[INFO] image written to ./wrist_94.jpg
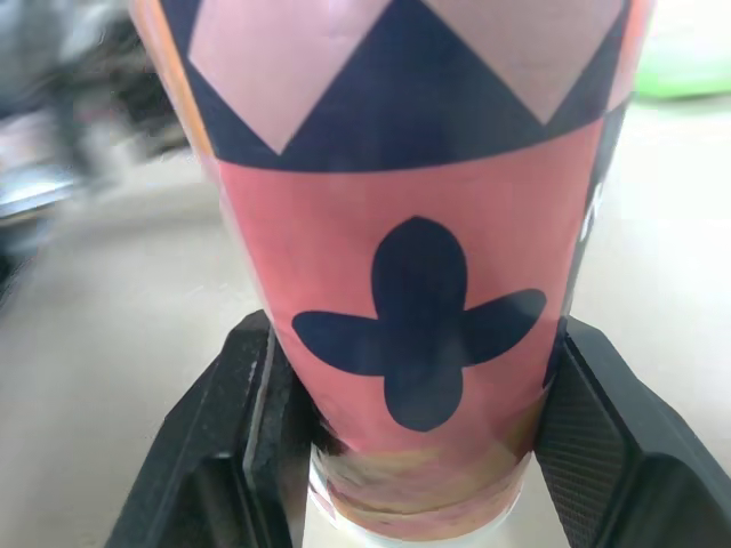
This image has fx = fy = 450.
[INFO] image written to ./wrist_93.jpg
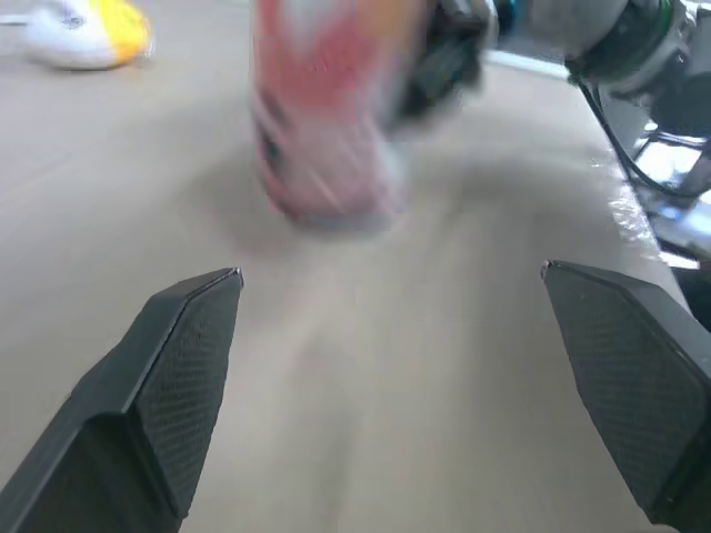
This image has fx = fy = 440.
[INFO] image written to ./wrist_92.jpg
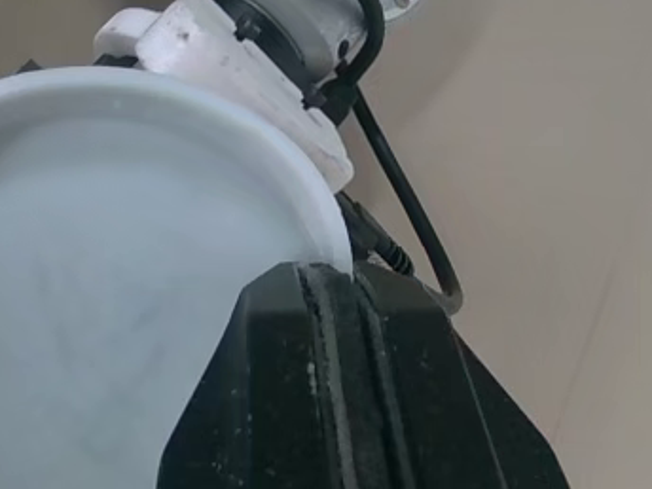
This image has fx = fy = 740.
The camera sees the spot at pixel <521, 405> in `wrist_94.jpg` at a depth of 0.066 metres.
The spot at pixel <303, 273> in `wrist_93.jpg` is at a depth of 0.215 metres.
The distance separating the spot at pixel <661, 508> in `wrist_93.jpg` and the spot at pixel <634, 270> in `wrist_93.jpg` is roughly 0.232 metres.
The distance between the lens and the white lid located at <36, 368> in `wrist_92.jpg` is 0.102 metres.
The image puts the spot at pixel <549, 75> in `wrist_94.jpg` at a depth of 0.047 metres.
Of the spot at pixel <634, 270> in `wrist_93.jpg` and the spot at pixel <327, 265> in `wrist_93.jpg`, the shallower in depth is the spot at pixel <327, 265> in `wrist_93.jpg`.
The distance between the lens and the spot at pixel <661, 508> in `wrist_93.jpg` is 0.064 metres.
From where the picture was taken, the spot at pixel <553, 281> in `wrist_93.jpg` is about 0.101 metres away.
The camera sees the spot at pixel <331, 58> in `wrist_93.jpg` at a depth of 0.150 metres.
